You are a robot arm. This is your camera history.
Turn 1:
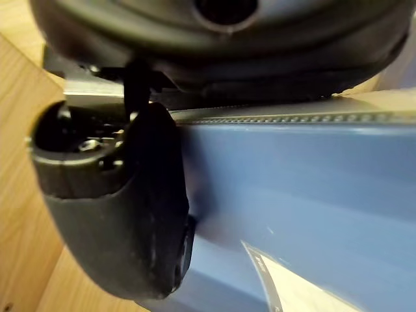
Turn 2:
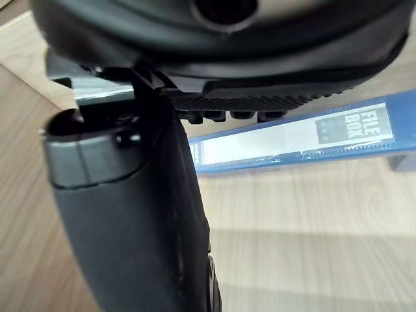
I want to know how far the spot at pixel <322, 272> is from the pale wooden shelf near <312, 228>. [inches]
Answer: 2.1 inches
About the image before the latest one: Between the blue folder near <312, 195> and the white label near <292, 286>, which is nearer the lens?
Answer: The blue folder
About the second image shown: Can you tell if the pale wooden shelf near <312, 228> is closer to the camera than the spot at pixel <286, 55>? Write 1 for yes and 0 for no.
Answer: 0
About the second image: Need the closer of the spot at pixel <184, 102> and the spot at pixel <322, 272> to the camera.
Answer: The spot at pixel <184, 102>
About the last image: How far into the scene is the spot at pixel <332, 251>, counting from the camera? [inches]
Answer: 9.7 inches
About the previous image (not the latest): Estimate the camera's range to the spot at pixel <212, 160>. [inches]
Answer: 2.8 inches
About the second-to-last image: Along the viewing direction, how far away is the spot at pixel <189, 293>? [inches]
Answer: 5.8 inches
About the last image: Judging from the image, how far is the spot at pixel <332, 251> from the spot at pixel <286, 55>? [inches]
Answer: 11.0 inches
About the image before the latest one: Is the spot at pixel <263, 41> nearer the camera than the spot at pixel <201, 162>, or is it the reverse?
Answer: The spot at pixel <263, 41>
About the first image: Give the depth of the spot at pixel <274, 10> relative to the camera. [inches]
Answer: 1.3 inches
